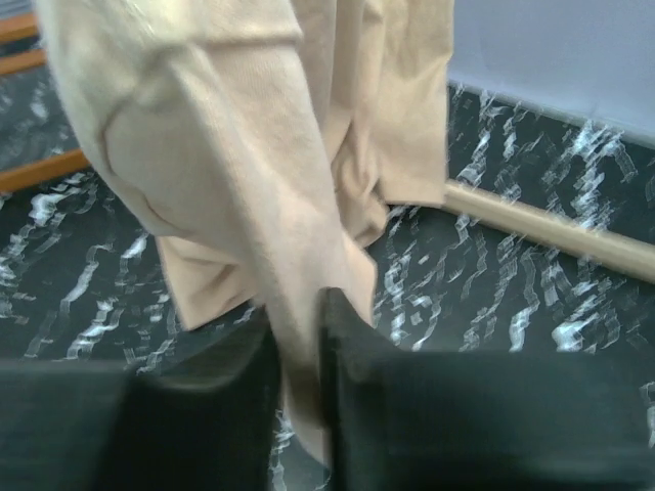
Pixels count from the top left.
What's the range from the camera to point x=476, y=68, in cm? 52.7 centimetres
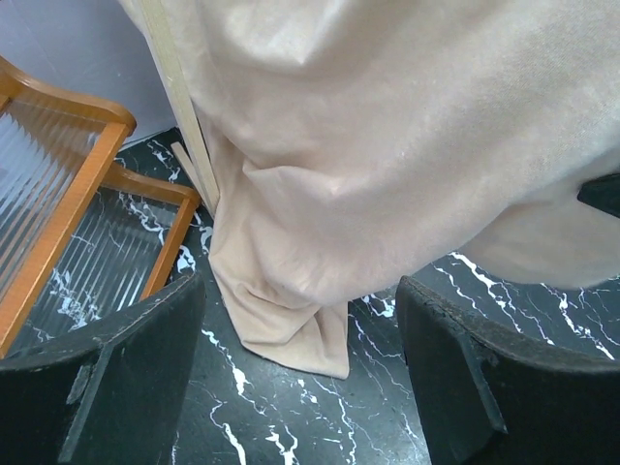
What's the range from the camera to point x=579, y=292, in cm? 48.3 centimetres
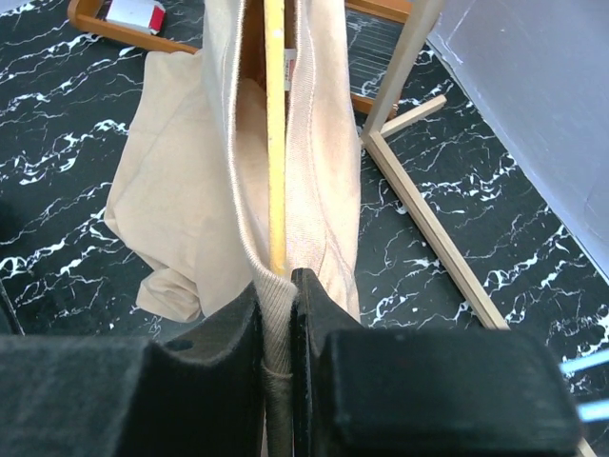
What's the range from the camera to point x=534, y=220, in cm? 53.6 centimetres
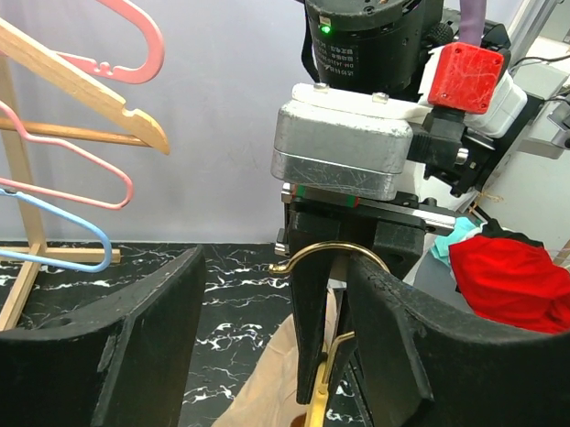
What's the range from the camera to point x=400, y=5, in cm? 15.3 centimetres
